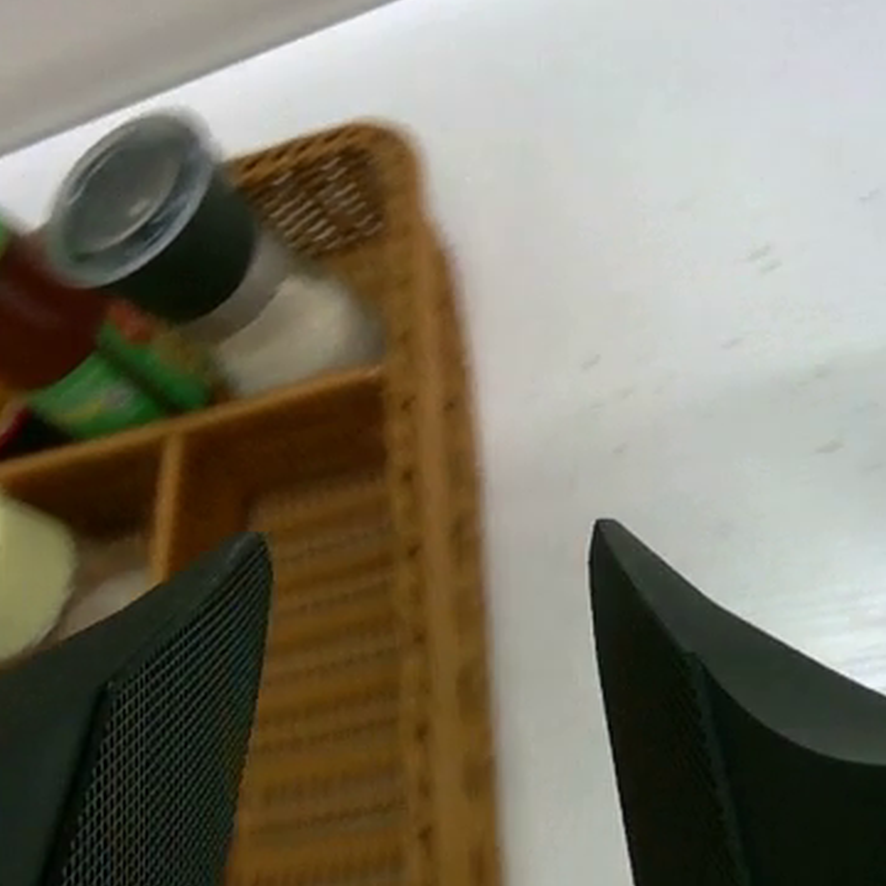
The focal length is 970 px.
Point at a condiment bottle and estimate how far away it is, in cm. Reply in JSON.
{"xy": [151, 227], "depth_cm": 28.9}
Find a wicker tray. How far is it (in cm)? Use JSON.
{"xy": [365, 857], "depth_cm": 30.9}
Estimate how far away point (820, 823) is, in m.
0.05
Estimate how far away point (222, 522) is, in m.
0.37
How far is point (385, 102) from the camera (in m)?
0.50
